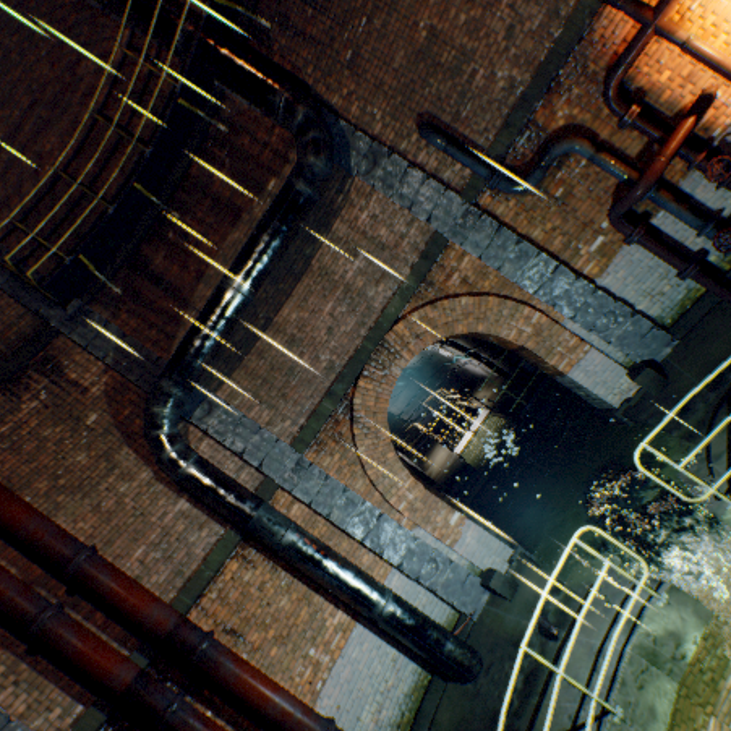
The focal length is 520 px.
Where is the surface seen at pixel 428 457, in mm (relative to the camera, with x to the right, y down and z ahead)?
(2613, 3977, 21798)

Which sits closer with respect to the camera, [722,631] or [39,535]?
[722,631]

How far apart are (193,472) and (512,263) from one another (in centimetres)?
656

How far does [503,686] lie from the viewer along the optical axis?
758cm

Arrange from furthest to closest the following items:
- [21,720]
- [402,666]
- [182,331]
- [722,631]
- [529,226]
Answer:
1. [182,331]
2. [529,226]
3. [402,666]
4. [722,631]
5. [21,720]

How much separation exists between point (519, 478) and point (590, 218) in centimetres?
718

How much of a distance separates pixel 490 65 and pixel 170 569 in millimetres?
9454

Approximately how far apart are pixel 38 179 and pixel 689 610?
12.7m

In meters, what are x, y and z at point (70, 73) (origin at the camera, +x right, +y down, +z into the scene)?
(-5.58, -5.45, 9.92)

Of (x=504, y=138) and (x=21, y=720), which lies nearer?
(x=21, y=720)

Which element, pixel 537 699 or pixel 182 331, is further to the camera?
pixel 182 331

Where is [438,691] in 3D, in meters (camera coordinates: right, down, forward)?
(1.20, 5.43, 8.31)

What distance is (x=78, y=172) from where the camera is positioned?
400 inches

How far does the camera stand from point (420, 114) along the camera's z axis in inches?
361

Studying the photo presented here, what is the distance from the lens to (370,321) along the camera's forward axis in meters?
10.1

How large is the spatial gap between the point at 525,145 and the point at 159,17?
249 inches

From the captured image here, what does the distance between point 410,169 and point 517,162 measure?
1.77m

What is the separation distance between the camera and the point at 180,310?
32.9 ft

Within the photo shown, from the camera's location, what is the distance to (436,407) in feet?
87.9

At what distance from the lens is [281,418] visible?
9728mm

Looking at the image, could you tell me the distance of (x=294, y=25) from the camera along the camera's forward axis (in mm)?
9258

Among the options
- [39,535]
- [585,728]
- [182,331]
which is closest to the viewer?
[585,728]

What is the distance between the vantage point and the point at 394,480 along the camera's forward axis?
9.56 metres
